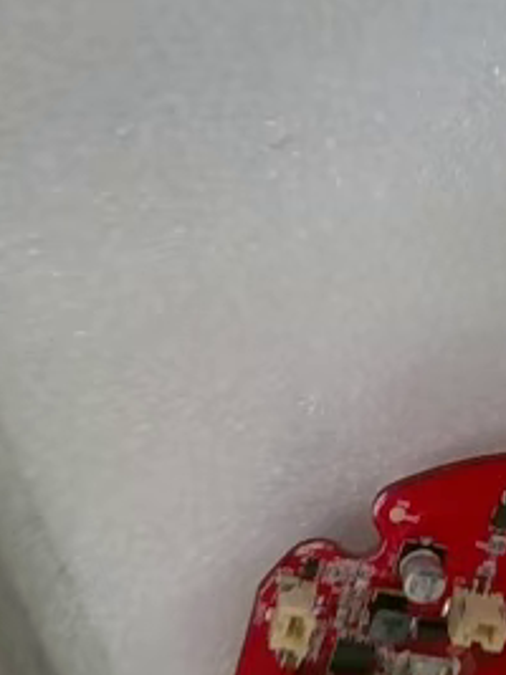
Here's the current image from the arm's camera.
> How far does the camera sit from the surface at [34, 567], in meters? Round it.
0.16 meters
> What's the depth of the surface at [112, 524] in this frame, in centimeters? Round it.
16 centimeters
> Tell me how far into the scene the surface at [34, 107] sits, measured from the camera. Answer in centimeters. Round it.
15 centimeters
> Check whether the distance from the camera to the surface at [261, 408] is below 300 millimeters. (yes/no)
Yes
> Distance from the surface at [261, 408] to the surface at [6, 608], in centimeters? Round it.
5 centimeters
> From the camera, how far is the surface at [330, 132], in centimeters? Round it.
15 centimeters
